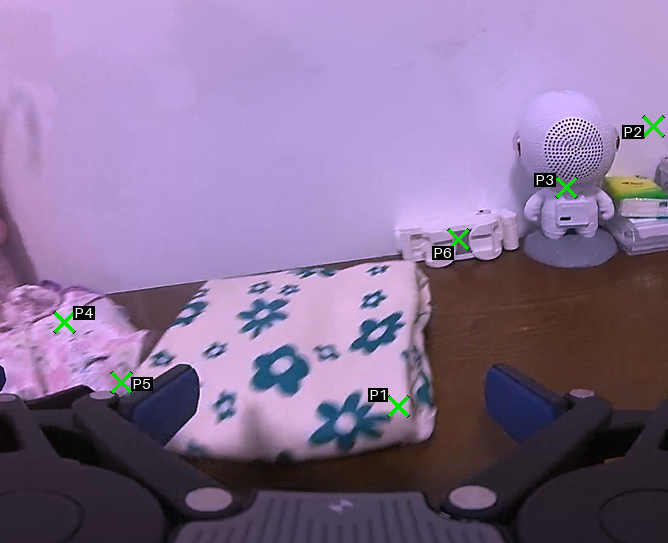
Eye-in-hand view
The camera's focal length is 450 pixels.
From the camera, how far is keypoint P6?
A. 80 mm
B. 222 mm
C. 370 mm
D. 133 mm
C. 370 mm
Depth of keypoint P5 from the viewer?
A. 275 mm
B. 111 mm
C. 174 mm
A. 275 mm
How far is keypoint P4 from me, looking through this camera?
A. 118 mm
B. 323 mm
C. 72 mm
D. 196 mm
B. 323 mm
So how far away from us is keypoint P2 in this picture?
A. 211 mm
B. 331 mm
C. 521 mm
B. 331 mm
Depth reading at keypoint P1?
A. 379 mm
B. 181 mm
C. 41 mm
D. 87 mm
B. 181 mm
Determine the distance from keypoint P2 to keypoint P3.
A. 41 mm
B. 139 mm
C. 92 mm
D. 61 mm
B. 139 mm
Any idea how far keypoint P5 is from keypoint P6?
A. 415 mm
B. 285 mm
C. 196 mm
B. 285 mm
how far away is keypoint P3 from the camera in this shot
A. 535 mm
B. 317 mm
B. 317 mm
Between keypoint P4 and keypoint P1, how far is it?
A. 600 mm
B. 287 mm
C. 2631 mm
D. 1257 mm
B. 287 mm
